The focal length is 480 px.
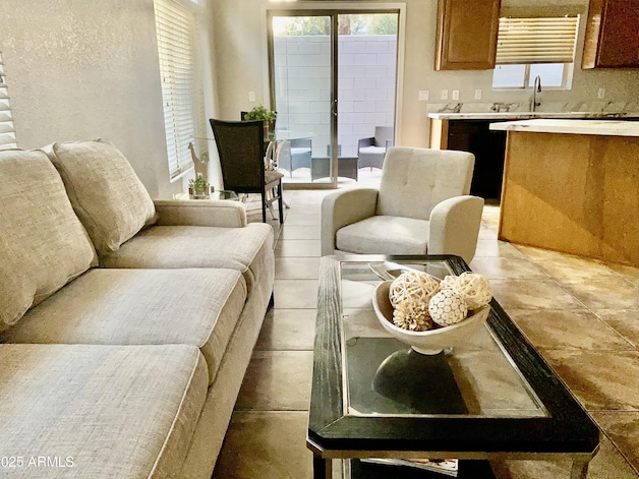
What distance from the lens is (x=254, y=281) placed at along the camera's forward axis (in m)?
2.01

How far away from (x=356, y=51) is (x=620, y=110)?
148 inches

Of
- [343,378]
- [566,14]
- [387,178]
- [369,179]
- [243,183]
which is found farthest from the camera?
[369,179]

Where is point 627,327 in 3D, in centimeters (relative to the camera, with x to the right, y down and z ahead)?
(153, 44, 240)

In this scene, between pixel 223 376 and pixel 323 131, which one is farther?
pixel 323 131

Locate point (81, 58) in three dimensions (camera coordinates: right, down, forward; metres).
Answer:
(-1.22, -0.93, 2.48)

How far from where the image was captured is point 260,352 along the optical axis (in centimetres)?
219

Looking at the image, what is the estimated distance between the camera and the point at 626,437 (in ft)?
5.36

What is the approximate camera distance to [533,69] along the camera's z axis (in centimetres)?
570

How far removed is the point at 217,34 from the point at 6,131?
4321 millimetres

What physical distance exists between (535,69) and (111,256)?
5.45 meters

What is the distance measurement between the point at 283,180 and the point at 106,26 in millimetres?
3585

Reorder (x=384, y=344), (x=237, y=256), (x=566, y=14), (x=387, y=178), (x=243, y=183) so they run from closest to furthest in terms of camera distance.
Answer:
(x=384, y=344), (x=237, y=256), (x=387, y=178), (x=243, y=183), (x=566, y=14)

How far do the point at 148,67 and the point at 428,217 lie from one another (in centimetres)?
219

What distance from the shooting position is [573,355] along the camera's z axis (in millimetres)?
2145

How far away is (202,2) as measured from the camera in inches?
206

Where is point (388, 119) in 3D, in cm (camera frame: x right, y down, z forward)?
(111, -194, 780)

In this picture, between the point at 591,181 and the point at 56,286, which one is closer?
the point at 56,286

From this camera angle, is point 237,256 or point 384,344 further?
point 237,256

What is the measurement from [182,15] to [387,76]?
380 centimetres

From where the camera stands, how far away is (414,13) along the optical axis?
5.51m

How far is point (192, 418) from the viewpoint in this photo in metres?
1.11

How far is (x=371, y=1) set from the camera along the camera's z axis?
5.53 m
